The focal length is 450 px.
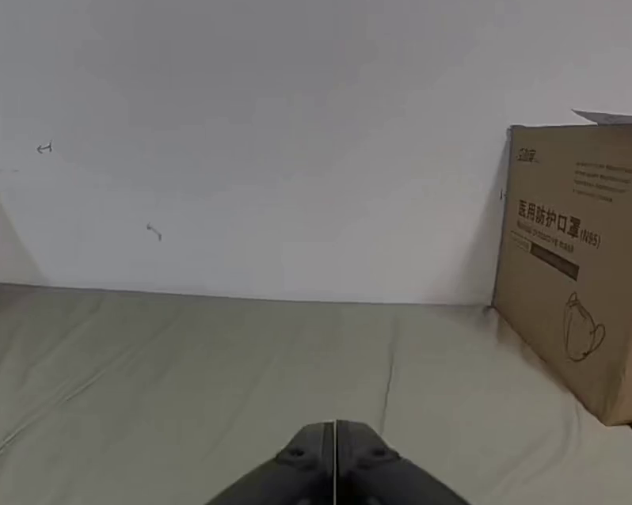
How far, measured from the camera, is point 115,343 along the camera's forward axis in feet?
2.81

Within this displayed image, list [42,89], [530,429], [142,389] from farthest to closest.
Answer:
[42,89]
[142,389]
[530,429]

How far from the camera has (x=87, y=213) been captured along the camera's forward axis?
1.13 m

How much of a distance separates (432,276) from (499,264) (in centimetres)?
18.9

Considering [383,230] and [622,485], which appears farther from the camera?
[383,230]

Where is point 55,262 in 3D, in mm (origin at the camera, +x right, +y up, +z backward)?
(-754, -31, -1165)

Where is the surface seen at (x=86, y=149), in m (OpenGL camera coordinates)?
(-0.617, 0.274, -1.091)

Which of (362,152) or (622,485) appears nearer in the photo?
(622,485)

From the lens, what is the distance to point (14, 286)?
1125mm

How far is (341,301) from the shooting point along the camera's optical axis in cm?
119.4

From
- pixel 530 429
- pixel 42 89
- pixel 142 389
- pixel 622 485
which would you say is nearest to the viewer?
pixel 622 485

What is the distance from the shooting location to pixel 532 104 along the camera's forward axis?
3.488 feet

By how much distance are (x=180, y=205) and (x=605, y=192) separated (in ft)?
3.19

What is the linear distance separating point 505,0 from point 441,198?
56.5 cm

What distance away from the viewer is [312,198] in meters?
1.13

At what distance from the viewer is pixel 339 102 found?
1070 millimetres

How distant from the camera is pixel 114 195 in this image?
1.12m

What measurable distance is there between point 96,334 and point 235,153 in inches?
21.49

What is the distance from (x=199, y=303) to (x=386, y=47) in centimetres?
79.4

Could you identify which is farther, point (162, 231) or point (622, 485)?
point (162, 231)

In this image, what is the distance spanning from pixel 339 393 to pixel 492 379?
0.30m

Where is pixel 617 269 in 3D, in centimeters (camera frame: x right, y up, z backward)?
(50.5, -3.1, -64.6)

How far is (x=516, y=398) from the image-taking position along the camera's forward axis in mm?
715
